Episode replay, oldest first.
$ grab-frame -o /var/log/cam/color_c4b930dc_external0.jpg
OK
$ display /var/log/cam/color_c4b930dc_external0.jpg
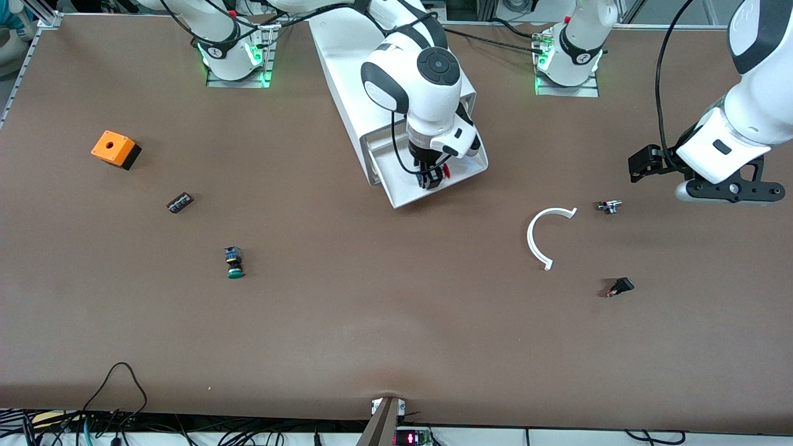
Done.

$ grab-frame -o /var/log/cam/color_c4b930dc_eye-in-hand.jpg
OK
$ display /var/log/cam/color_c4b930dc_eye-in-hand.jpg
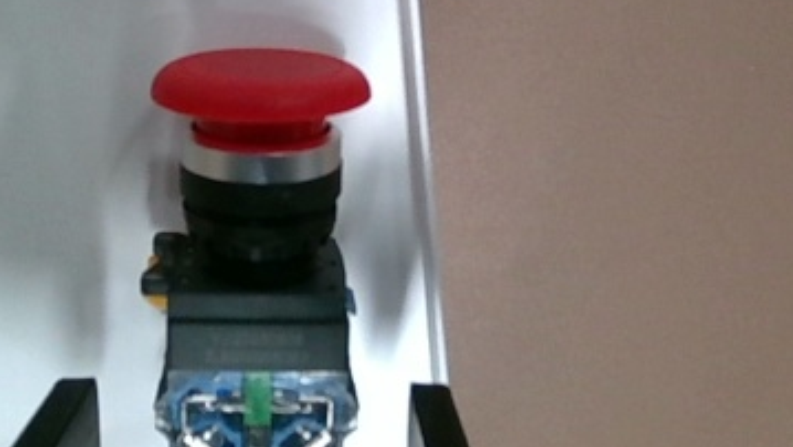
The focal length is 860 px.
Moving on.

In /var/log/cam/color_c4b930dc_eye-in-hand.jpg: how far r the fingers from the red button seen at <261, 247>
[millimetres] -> 39
